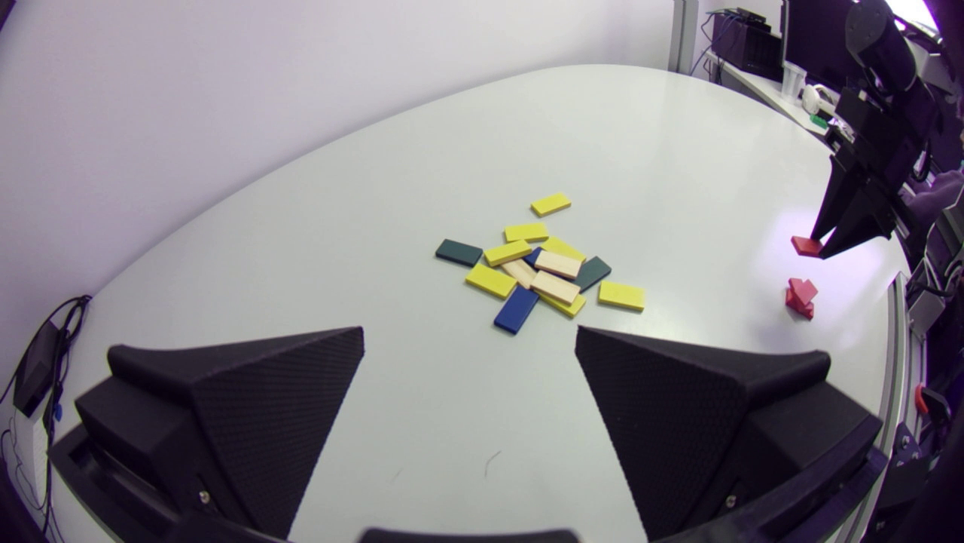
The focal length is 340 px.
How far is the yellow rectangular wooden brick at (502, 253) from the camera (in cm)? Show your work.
Real size: about 4.2 cm
Edges: (486, 259), (528, 245)
Apparent size = sqrt((528 - 486)^2 + (259 - 245)^2) = 44 px
Distance = focal length * real size / apparent size = 340 * 4.2 / 44 = 32.5 cm
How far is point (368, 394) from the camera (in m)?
0.240
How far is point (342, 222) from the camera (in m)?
0.395
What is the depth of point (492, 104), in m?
0.601
